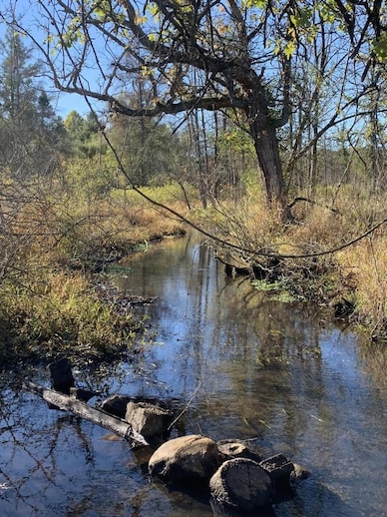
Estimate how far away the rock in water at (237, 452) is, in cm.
477.0
